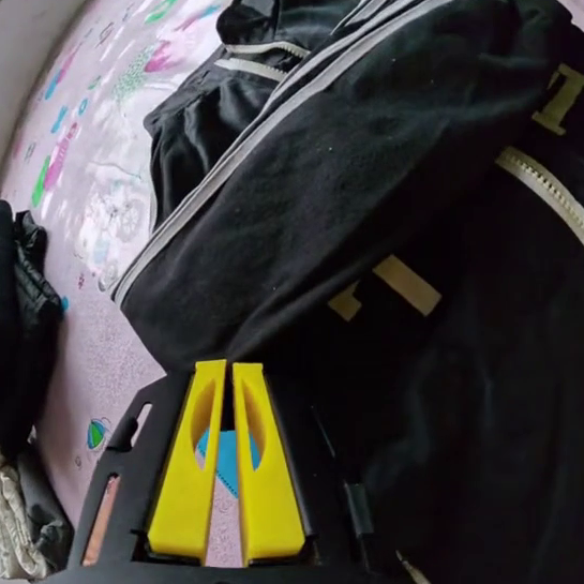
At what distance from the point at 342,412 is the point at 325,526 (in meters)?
0.135

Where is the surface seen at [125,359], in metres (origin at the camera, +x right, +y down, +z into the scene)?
(-0.201, 0.076, 0.322)

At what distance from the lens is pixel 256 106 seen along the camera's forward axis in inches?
9.80

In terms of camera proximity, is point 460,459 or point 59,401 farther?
point 59,401

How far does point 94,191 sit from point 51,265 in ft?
0.642

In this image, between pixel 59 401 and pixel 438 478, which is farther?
pixel 59 401

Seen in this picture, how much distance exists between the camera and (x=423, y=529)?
0.147m

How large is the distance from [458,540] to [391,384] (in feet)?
0.376

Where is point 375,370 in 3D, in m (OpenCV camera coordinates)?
(0.055, 0.047, 0.190)

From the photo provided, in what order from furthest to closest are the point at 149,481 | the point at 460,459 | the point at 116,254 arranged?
the point at 116,254, the point at 460,459, the point at 149,481

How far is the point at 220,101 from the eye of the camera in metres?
0.266

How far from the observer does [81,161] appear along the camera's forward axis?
1.558 feet

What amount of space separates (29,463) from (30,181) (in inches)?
31.71

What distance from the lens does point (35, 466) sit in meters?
0.420

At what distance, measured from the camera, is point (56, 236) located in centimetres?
48.6

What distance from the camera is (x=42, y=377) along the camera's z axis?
42.0cm

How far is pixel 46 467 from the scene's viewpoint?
426 millimetres

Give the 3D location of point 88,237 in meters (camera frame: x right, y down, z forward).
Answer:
(-0.312, -0.104, 0.410)

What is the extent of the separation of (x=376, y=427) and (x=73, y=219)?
56.5 centimetres

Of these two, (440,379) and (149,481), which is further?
(440,379)

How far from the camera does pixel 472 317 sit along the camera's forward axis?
0.164 metres

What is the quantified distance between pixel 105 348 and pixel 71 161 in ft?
1.467

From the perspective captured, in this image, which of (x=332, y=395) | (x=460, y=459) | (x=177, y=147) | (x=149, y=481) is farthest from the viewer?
(x=177, y=147)
